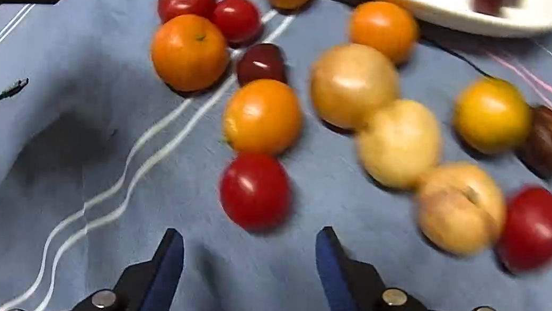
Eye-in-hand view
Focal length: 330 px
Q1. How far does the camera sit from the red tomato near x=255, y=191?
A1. 129 millimeters

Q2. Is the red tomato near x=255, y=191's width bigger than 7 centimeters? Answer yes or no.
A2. No

